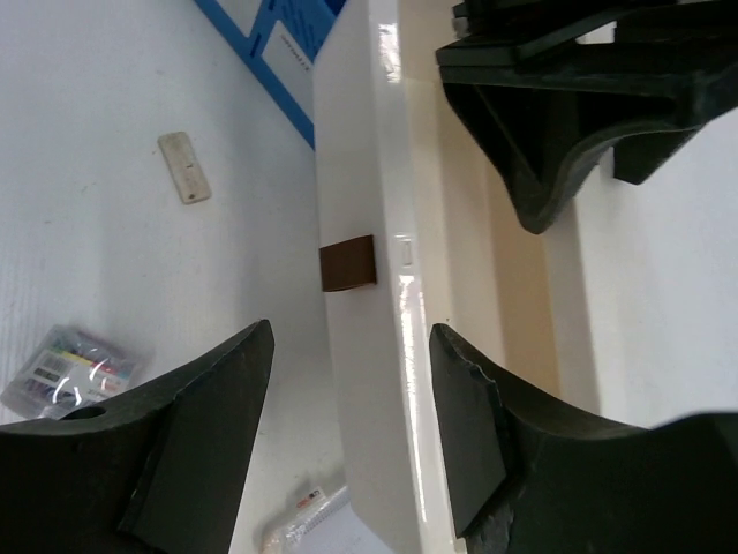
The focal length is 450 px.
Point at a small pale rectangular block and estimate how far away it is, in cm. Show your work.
Location: (175, 144)
Endpoints: (171, 134), (198, 200)
Size in pixels = √((198 − 171)² + (200 − 134)²) = 71 px
Actual size ≈ 5.5 cm
Distance from the camera = focal length × actual size / size in pixels = 450 × 5.5 / 71 = 34.9 cm
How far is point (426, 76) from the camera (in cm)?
25.8
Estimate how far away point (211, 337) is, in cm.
35.3
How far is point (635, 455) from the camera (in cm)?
4.3
